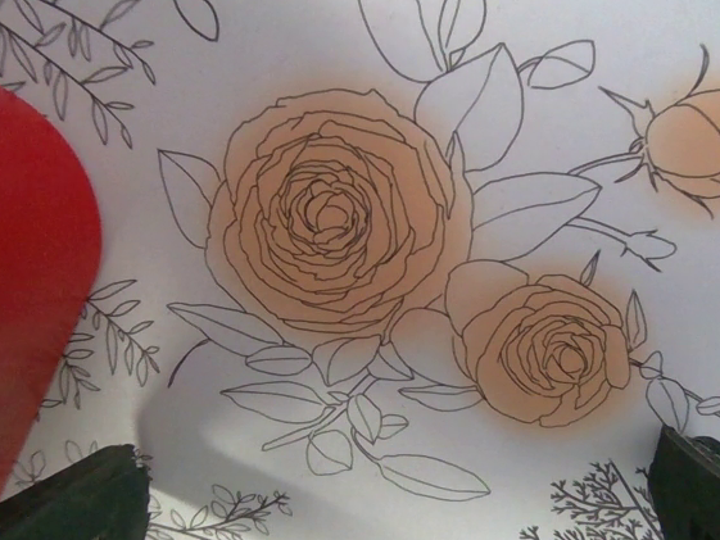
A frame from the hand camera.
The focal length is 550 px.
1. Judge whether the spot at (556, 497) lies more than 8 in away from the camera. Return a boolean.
False
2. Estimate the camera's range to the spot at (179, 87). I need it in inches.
About 3.3 in.
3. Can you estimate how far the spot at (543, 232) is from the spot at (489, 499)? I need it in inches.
I'd say 1.9 in.
